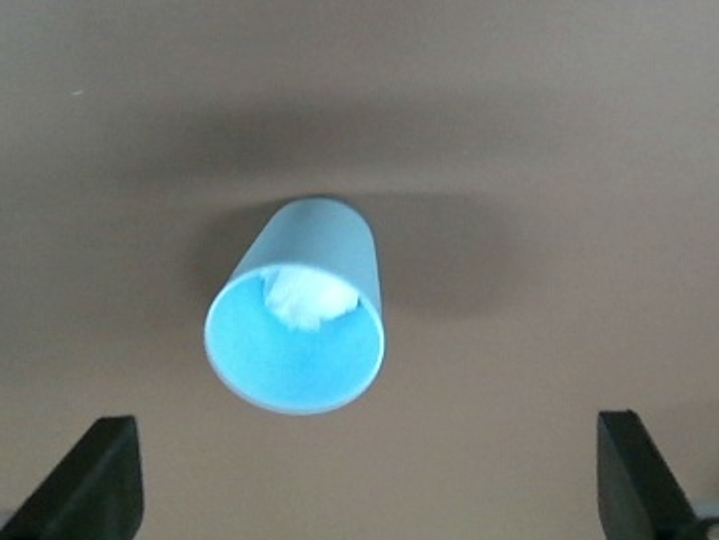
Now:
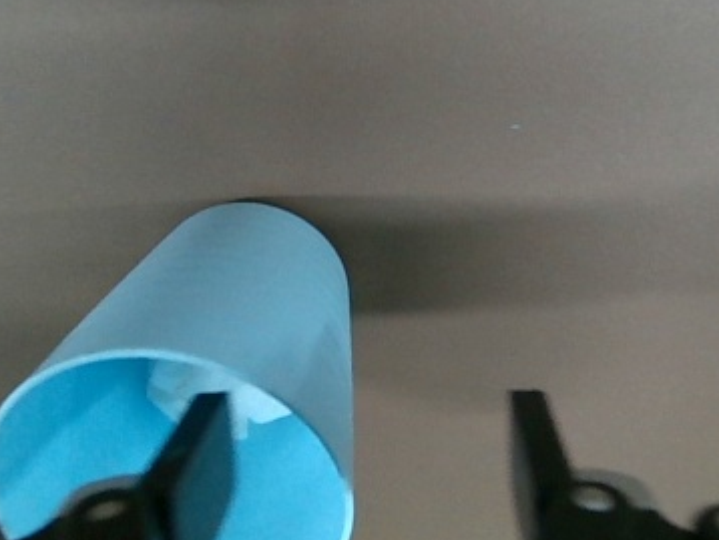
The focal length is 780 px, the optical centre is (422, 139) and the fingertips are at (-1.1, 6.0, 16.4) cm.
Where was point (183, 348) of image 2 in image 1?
[310, 262]
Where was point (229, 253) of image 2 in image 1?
[313, 224]
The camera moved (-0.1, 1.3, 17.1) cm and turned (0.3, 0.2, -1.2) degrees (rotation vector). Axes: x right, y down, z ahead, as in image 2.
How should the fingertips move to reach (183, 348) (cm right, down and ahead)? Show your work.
Same point in image 1: (310, 262)
Lens distortion: small
Corrected for the turn = (310, 262) rotated by (-0.3, -0.2, 1.2) degrees = (305, 264)
Shift in x = 305 - 183 = 122 px
Pixels from centre = 305 - 422 = -117 px
Depth = (focal length * move right - pixels from centre * move ahead) / shift = (780 * (-0.1) - (-117) * 17.1) / 122 = (-78 - (-2000.7)) / 122 = 1922.7 / 122 = 15.8 cm
Right of the camera = (x - centre x) * depth / focal length = (183 - 422) * 15.8 / 780 = -4.8 cm
Down from the camera = (y - centre y) * depth / focal length = (348 - 139) * 15.8 / 780 = 4.2 cm
From the fingertips = (right, down, depth) - fingertips = (-4.8, 4.2, 15.8) - (-1.1, 6.0, 16.4) = (-3.7, -1.8, -0.6) cm
Between the fingers? no
